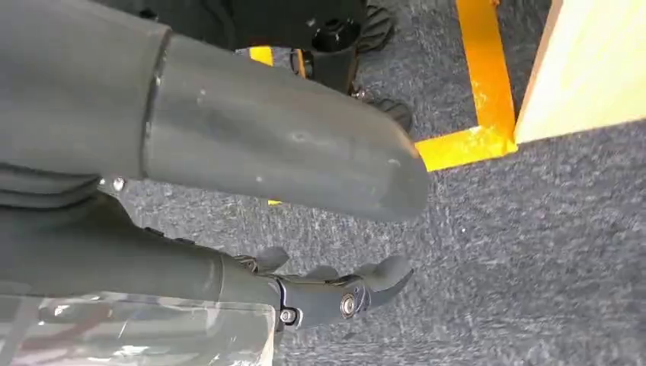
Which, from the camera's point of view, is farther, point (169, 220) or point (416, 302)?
point (169, 220)

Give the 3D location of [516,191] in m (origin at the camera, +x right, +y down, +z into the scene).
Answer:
(0.302, 0.010, 0.514)

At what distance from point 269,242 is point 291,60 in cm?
39.5

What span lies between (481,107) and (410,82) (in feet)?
0.429

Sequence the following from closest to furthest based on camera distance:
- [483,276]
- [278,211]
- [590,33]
[590,33] → [483,276] → [278,211]

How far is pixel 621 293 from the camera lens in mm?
452

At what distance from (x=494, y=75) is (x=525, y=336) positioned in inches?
16.24

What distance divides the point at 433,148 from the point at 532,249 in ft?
0.722

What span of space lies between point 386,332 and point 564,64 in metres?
0.485

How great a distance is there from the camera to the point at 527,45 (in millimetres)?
522

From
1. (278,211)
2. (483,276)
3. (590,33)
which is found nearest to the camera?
(590,33)

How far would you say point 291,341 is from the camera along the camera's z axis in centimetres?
65.9

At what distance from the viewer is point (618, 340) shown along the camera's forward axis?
44.9 centimetres

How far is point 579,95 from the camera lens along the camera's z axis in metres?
0.332

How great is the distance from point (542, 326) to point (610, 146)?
280 millimetres

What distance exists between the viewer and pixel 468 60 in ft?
1.837

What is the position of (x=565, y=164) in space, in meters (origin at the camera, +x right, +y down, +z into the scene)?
(0.361, -0.032, 0.488)

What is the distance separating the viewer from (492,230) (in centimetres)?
52.4

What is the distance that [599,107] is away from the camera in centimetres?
38.1

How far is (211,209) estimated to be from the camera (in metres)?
0.782

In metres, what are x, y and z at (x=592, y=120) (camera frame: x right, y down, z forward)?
(0.356, -0.087, 0.432)

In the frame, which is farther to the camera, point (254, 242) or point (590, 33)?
point (254, 242)
